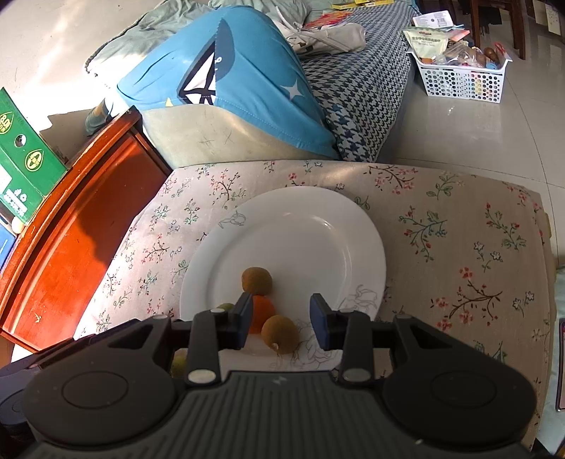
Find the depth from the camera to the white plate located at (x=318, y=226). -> Around 0.253 m
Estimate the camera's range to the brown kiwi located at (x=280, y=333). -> Around 0.184 m
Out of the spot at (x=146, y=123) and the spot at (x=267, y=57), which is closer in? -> The spot at (x=267, y=57)
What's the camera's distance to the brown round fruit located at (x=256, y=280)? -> Around 0.223 m
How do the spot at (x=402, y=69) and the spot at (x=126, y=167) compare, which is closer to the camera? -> The spot at (x=126, y=167)
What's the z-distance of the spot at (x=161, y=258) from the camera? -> Around 0.347 m
